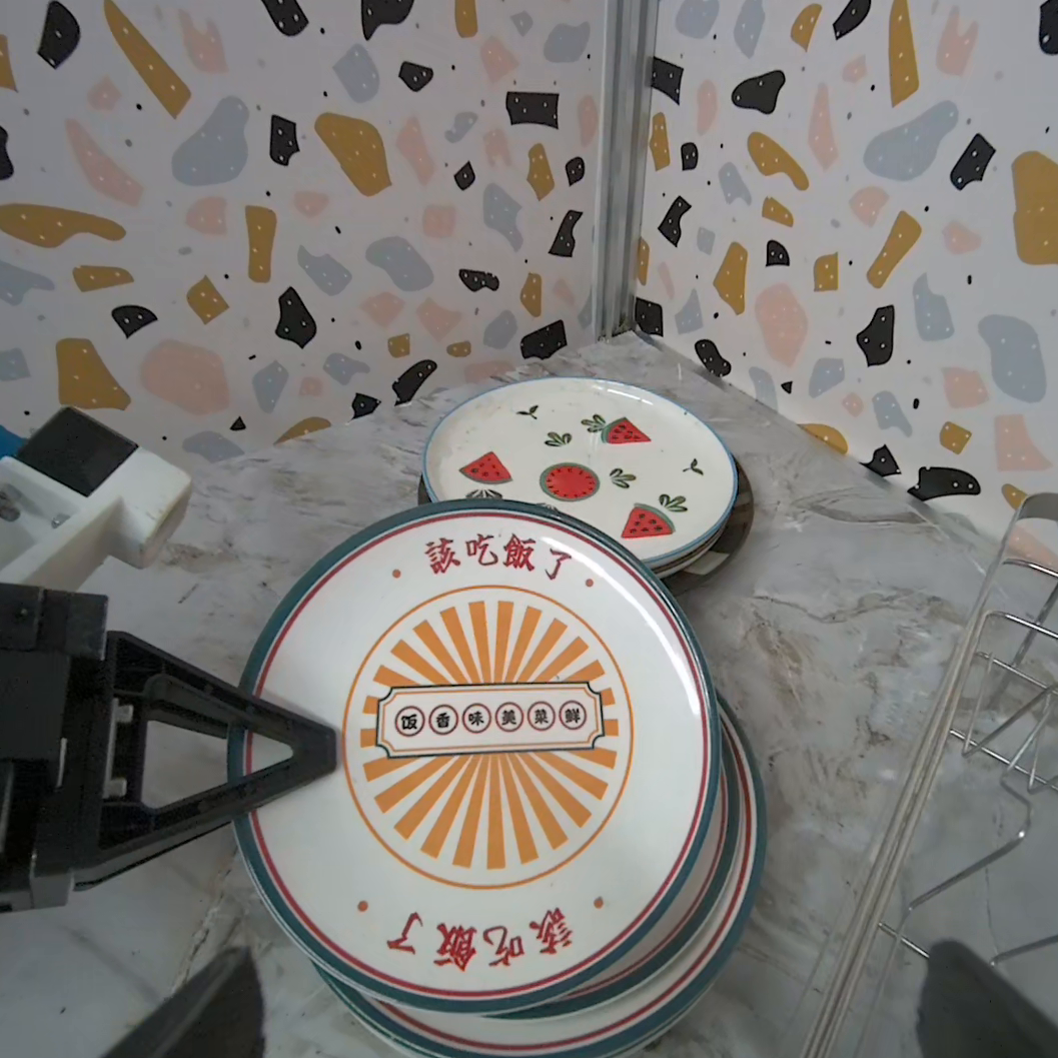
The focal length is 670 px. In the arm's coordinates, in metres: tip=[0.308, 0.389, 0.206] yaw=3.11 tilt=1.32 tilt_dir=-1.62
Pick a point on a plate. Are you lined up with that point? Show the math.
Plate: pixel (484, 857)
Spot straight below the gripper: below the image
Offset right in the image ≈ -0.031 m
Offset up in the image ≈ 0.089 m
Image right, in the arm's axes = (cos(yaw), sin(yaw)) = (cos(3.11), sin(3.11)) = (-1.000, 0.032)
Image up, in the arm's axes = (-sin(yaw), cos(yaw)) = (-0.032, -1.000)
Move = offset right × image right + offset up × image up = -0.031 × (-1.000, 0.032) + 0.089 × (-0.032, -1.000) = (0.028, -0.090) m
Target = tip + move = (0.308, 0.389) + (0.028, -0.090) = (0.336, 0.299) m
Distance to move = √(0.028² + (-0.090)²) = 0.094 m
Lined up (within 0.02 m)? 0.094 ≥ 0.02, so no
